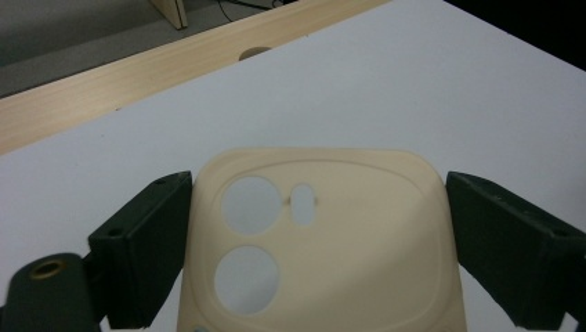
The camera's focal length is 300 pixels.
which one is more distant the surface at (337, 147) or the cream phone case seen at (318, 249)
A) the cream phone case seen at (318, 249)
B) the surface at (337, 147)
B
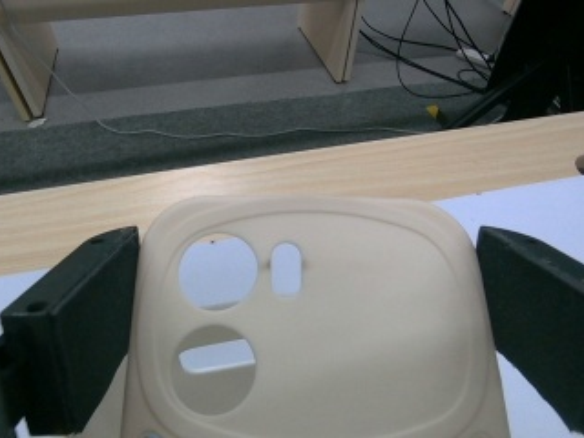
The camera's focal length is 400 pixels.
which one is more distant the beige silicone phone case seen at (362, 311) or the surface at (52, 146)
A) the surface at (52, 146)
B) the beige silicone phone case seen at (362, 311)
A
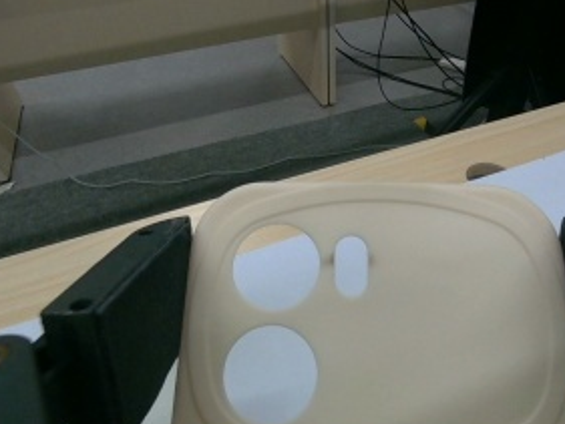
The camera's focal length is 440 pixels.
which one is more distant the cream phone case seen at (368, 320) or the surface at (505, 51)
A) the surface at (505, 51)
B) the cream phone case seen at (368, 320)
A
